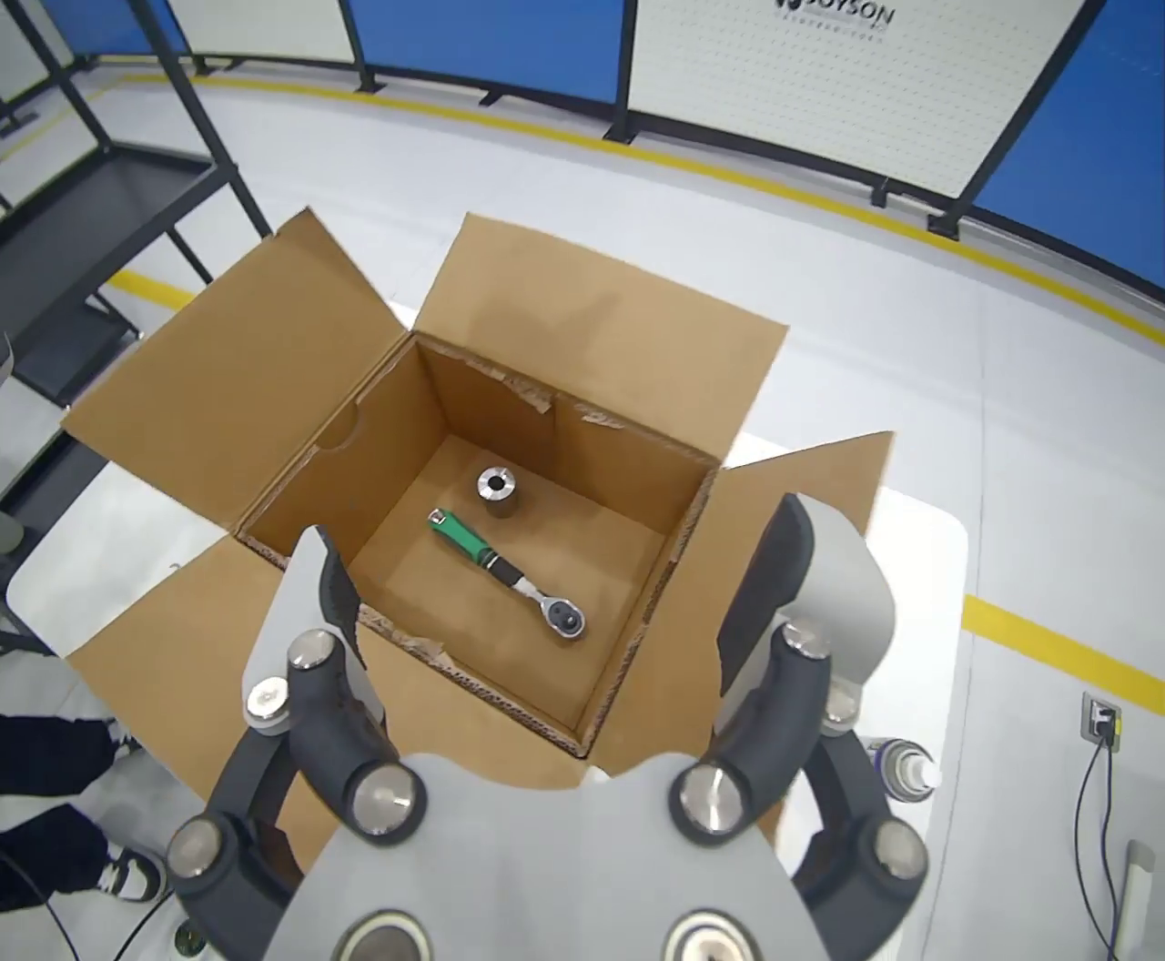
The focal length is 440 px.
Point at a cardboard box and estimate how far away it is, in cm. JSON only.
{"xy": [285, 405], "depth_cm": 34.8}
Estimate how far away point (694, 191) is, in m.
1.834
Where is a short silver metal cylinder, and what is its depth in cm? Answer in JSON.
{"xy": [495, 485], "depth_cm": 47.2}
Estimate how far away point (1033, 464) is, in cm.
124.1
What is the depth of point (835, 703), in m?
0.081
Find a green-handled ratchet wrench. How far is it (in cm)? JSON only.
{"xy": [564, 619], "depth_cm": 42.6}
